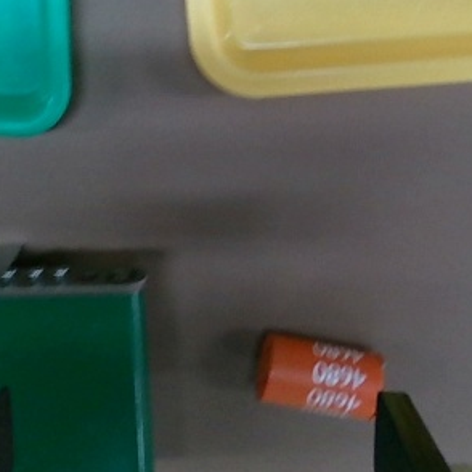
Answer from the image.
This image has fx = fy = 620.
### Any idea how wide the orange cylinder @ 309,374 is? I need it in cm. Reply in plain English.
To fit around the orange cylinder @ 309,374, the fingers should spread 4.6 centimeters.

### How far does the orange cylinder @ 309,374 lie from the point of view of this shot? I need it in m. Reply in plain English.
The estimated depth of the orange cylinder @ 309,374 from the camera is 0.401 meters.

